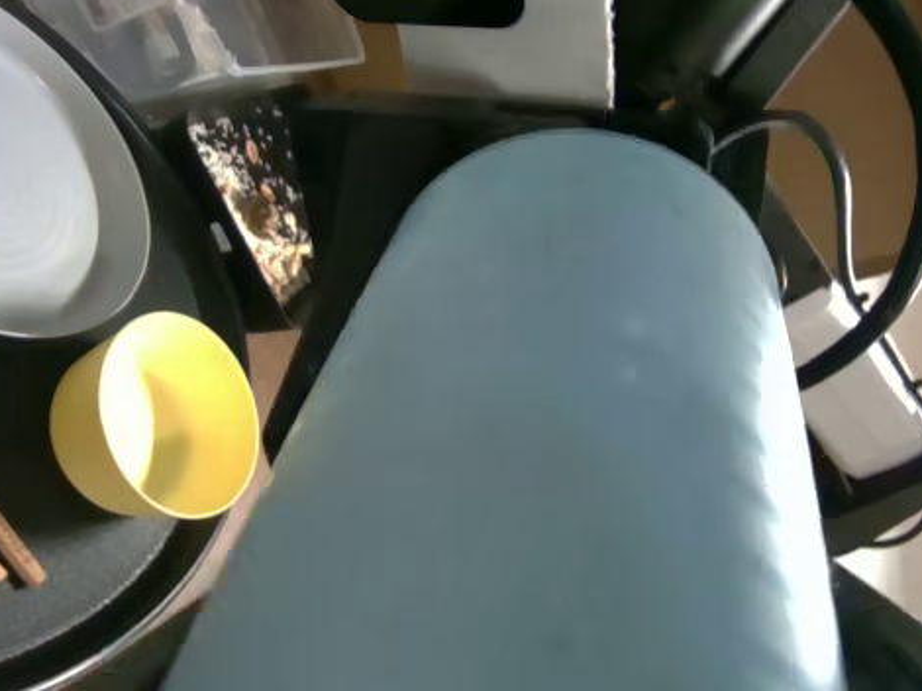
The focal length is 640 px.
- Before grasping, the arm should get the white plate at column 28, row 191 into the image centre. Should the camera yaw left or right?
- Left
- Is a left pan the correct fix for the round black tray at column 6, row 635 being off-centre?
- Yes
